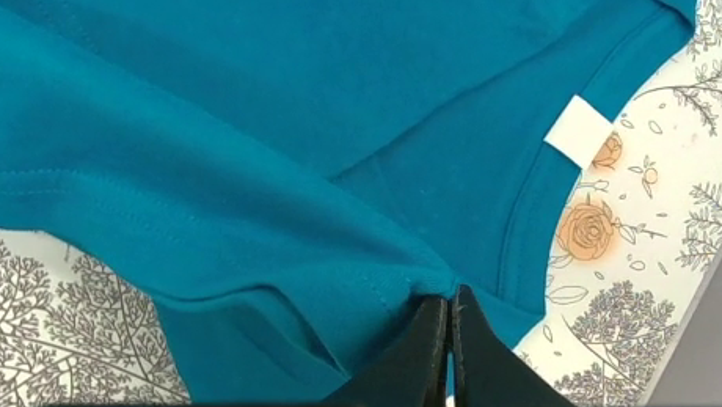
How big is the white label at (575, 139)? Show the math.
Actual size ≈ 2.5 cm
Endpoints: (564, 155), (595, 111)
Size in the image = √((595 - 564)² + (155 - 111)²) = 54 px
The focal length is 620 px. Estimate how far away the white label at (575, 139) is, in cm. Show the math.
Distance from the camera = focal length · actual size / size in the image = 620 · 2.5 / 54 = 28.7 cm
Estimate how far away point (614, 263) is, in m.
0.296
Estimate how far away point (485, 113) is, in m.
0.262
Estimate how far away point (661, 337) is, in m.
0.309
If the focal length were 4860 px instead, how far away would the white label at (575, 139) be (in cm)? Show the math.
Distance from the camera = focal length · actual size / size in the image = 4860 · 2.5 / 54 = 225.0 cm
